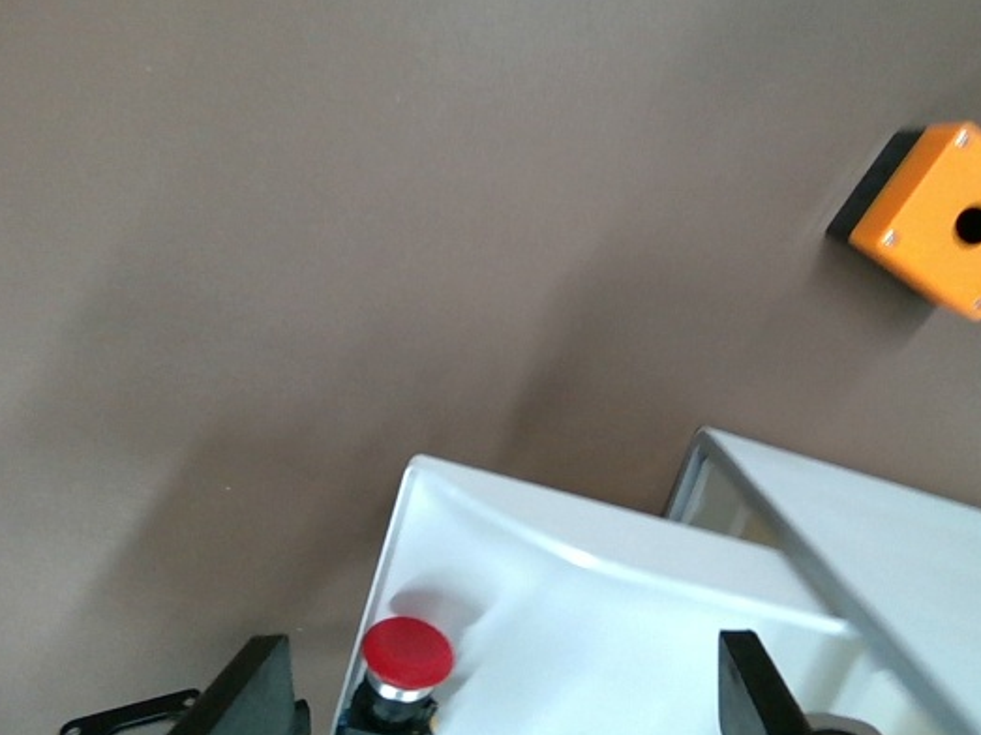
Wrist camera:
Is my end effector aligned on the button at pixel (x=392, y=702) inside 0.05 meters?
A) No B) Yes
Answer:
A
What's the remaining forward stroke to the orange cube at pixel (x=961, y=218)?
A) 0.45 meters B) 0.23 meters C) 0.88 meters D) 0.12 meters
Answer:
B
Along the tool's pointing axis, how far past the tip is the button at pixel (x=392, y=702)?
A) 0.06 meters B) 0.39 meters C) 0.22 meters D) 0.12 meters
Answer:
D
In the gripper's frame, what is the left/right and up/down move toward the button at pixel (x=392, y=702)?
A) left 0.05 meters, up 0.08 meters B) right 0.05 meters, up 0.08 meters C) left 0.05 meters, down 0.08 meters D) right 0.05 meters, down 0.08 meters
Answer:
C
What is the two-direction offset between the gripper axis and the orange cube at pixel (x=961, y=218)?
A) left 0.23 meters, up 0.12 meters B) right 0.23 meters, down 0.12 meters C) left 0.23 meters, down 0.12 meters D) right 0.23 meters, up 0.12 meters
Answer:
D
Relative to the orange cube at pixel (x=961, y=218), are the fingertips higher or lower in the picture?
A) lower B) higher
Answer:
A
